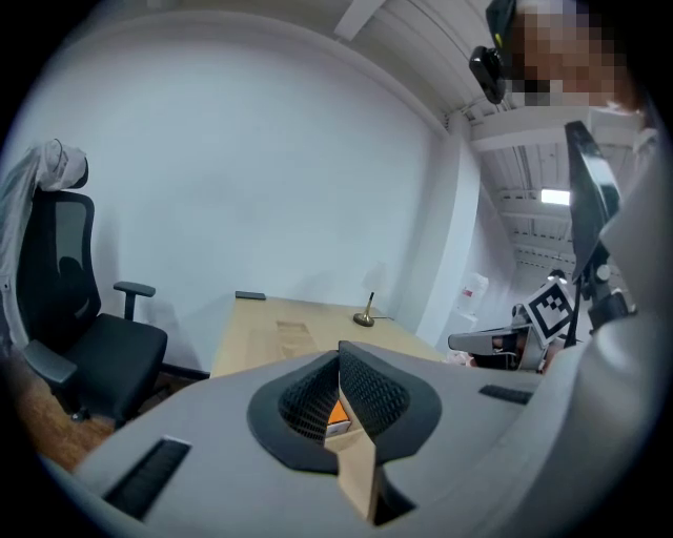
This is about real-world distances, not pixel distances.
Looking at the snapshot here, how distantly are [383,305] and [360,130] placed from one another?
1.33 m

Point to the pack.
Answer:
[337, 412]

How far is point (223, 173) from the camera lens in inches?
24.65

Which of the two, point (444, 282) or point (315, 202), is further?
point (444, 282)

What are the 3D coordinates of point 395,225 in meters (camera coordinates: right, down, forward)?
(0.440, -0.325, 1.157)

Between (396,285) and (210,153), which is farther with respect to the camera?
(396,285)

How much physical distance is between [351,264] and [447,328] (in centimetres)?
152.6

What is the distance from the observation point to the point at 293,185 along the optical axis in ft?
2.61

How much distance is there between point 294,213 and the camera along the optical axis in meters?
0.83

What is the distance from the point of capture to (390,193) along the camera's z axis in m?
1.08

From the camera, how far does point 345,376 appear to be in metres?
0.10

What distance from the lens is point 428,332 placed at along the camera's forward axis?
131.9 centimetres

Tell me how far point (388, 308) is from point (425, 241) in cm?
68.0

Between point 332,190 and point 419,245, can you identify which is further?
point 419,245

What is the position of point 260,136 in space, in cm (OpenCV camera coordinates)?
(-41.9, -70.5, 65.1)

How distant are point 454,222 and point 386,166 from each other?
76.0cm

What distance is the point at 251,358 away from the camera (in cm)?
39.4

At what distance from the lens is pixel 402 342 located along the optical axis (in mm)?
766
